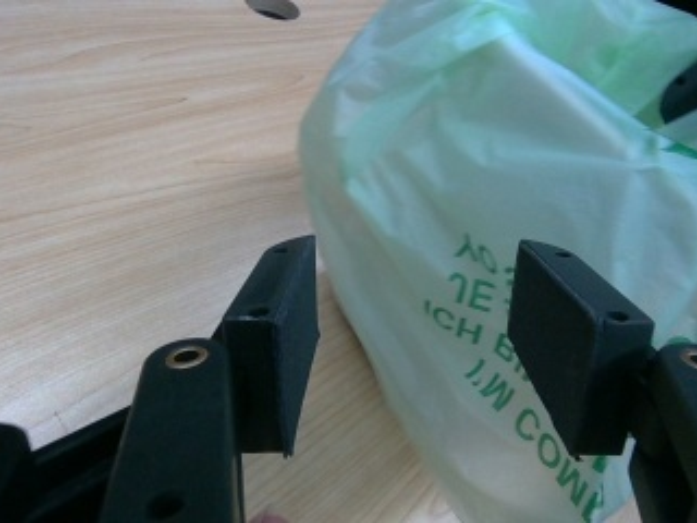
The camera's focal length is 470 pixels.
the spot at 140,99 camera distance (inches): 12.0
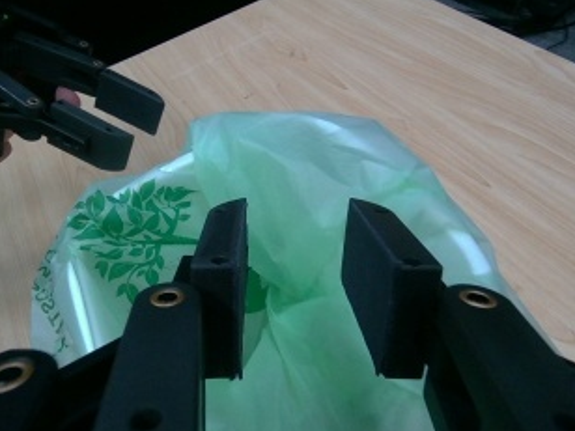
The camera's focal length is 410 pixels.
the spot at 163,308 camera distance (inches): 2.6
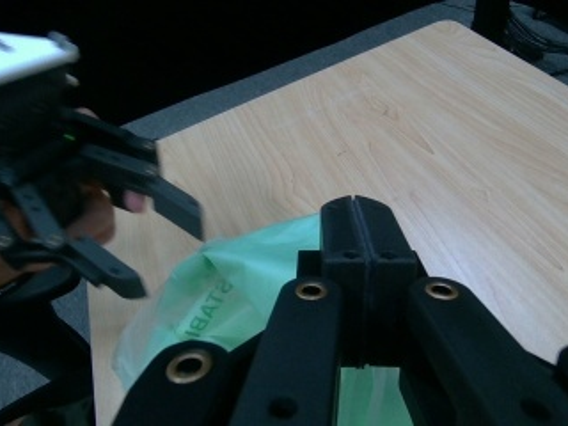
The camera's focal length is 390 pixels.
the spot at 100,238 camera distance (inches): 11.1
